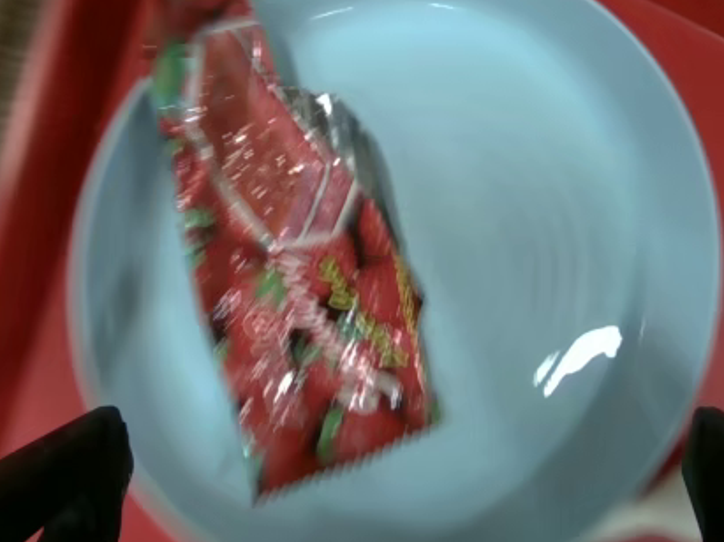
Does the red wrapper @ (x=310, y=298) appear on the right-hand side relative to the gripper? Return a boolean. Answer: false
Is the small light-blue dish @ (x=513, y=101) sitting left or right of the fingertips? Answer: right
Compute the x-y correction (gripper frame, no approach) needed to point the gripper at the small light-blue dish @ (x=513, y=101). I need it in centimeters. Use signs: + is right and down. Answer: [3.2, -3.1]
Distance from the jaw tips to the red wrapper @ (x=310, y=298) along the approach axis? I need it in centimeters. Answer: 6.3
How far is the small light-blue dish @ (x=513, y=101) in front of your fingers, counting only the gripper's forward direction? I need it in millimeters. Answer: 109
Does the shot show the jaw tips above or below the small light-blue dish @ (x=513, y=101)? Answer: below
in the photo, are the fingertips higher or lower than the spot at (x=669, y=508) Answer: higher
